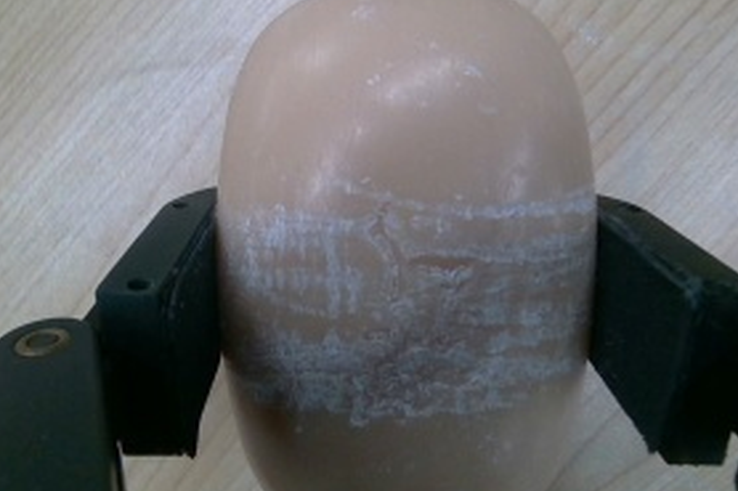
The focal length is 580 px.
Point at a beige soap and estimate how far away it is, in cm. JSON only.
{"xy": [407, 176], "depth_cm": 6.5}
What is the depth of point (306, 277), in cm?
6.8
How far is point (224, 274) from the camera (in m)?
0.08
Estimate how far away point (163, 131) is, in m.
0.13
